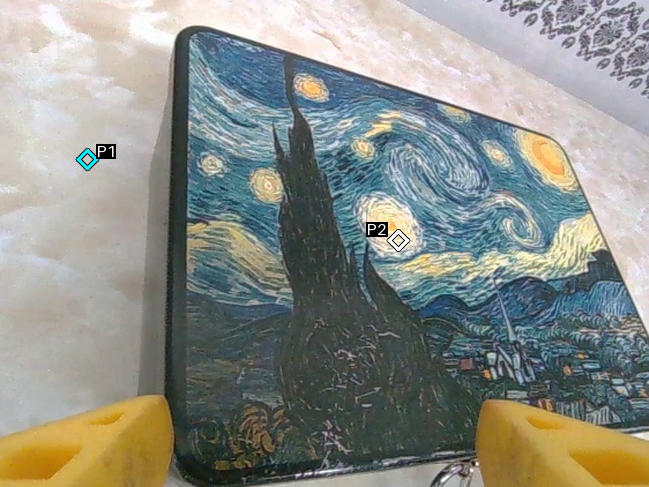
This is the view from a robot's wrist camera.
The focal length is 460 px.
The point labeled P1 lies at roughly 0.23 meters from the camera.
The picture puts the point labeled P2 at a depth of 0.19 meters.
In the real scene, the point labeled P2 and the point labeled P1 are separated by 0.17 meters, point to point.
